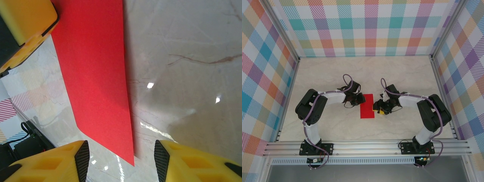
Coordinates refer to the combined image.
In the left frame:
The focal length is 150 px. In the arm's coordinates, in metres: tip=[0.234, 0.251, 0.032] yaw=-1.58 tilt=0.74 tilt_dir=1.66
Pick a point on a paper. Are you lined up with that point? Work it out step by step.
Paper: pixel (95, 76)
Going straight down, the gripper lands at: (143, 127)
Offset right in the picture ≈ -0.047 m
Offset up in the picture ≈ 0.028 m
Picture right, in the arm's axes = (cos(yaw), sin(yaw)) = (cos(-1.58), sin(-1.58)) = (-0.009, -1.000)
Picture up, in the arm's axes = (-sin(yaw), cos(yaw)) = (1.000, -0.009)
Move = offset right × picture right + offset up × picture up = -0.047 × (-0.009, -1.000) + 0.028 × (1.000, -0.009) = (0.028, 0.047) m
Target = tip + move = (0.234, 0.251) + (0.028, 0.047) = (0.262, 0.298) m
Distance to move = √(0.028² + 0.047²) = 0.055 m
Lined up (within 0.02 m)? 0.055 ≥ 0.02, so no
